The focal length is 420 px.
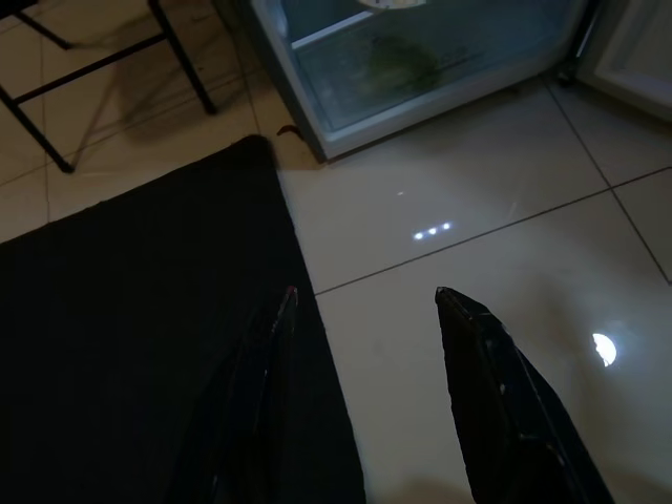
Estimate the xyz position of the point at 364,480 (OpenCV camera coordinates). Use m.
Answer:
(0.040, 0.284, 0.524)

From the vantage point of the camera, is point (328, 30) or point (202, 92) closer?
point (328, 30)

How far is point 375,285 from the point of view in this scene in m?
0.608

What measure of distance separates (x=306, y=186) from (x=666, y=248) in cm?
50.8

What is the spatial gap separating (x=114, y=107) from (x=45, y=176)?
0.643 feet

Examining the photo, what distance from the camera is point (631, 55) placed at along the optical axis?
0.503m

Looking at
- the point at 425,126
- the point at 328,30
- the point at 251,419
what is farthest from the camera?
the point at 425,126

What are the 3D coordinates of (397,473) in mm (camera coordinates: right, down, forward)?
(80, 272, 519)

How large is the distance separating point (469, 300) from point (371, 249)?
53.2 centimetres

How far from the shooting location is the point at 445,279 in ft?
1.931

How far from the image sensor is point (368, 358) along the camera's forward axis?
577 millimetres

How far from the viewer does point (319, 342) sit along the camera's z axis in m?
0.596

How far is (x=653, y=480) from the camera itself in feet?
1.530

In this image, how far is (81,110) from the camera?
2.826 feet

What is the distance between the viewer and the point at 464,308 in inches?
3.57

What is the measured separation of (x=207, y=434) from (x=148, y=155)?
2.717 feet

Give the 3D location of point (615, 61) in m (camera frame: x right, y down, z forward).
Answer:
(0.354, -0.240, 0.522)

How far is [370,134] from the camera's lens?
63.5cm

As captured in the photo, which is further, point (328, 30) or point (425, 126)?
point (425, 126)

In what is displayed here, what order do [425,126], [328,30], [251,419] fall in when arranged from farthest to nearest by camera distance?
[425,126] → [328,30] → [251,419]

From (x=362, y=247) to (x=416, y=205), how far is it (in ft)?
0.333

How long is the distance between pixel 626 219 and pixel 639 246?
0.129ft
